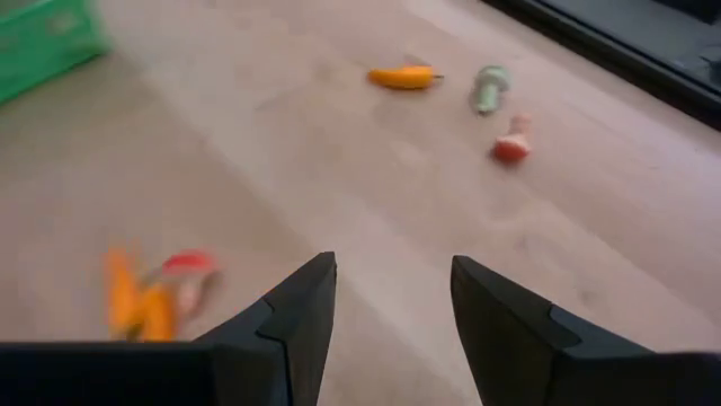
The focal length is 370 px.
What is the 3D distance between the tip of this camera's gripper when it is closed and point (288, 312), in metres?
0.048

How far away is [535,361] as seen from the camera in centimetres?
6.4

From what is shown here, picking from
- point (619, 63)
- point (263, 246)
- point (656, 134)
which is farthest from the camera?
point (619, 63)

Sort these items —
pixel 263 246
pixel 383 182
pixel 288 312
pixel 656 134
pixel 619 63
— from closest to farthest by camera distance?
1. pixel 288 312
2. pixel 263 246
3. pixel 383 182
4. pixel 656 134
5. pixel 619 63

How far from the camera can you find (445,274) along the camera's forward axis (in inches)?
9.06

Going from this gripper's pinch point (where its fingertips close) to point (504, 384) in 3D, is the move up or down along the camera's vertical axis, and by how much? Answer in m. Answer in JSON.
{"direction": "down", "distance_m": 0.018}

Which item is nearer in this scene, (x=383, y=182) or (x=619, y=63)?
(x=383, y=182)

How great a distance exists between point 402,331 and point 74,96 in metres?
0.316

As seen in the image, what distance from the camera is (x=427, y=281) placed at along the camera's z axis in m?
0.228

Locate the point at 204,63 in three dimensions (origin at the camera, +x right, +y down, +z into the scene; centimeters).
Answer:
(-13.8, -12.4, 31.7)

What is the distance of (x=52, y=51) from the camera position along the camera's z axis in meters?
0.284

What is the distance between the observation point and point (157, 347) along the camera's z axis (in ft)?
0.115

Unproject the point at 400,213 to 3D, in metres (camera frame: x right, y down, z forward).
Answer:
(0.026, 0.006, 0.250)

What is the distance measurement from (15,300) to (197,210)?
11.3 centimetres

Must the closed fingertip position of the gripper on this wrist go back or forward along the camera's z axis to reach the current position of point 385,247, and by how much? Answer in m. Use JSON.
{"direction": "forward", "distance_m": 0.129}

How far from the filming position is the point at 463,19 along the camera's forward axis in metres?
0.356

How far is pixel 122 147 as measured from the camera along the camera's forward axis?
0.893ft

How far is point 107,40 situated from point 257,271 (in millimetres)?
273

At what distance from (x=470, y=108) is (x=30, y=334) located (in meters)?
0.330

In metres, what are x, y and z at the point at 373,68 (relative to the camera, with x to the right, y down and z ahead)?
(0.009, -0.120, 0.319)

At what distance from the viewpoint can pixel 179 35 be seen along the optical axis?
1.096ft

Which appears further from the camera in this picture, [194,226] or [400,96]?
[400,96]

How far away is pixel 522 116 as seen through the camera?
0.970 feet

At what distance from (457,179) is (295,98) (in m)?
0.146

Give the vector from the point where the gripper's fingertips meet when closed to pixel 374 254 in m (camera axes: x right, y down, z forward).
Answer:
(-0.003, 0.013, 0.127)

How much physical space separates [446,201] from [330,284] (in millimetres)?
179
